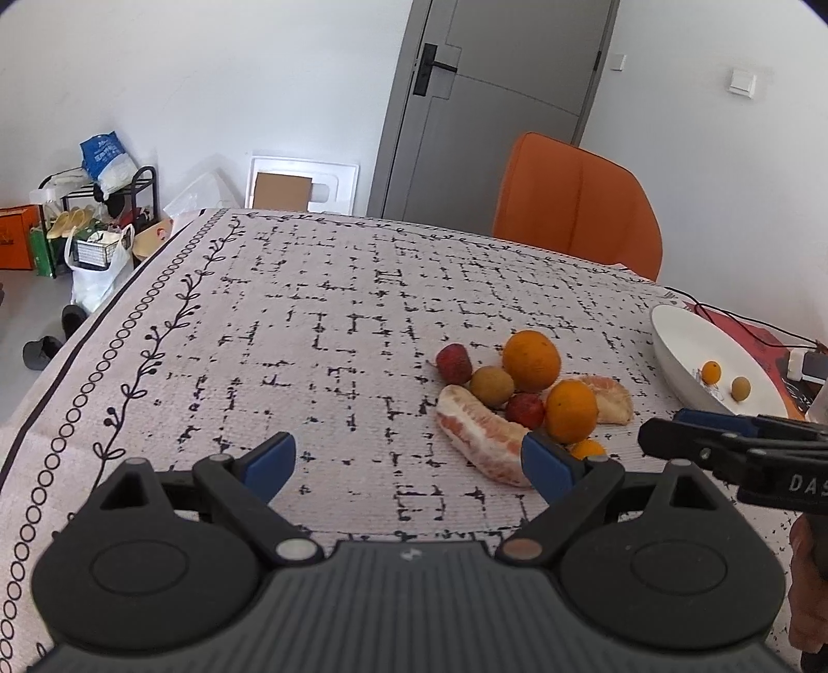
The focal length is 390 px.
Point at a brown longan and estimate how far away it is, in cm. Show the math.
Location: (492, 386)
Edge pixels: (476, 370), (507, 401)
Apparent size = sqrt((507 - 476)^2 + (401 - 370)^2) = 44 px
True size ≈ 2.7 cm
Distance = focal length * true size / apparent size = 390 * 2.7 / 44 = 23.9 cm
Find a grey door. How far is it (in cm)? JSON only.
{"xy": [497, 104], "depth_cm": 137.5}
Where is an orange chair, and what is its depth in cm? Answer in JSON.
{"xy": [577, 200], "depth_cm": 75.6}
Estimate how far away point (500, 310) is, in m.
0.330
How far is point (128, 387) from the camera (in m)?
0.178
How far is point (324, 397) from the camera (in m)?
0.211
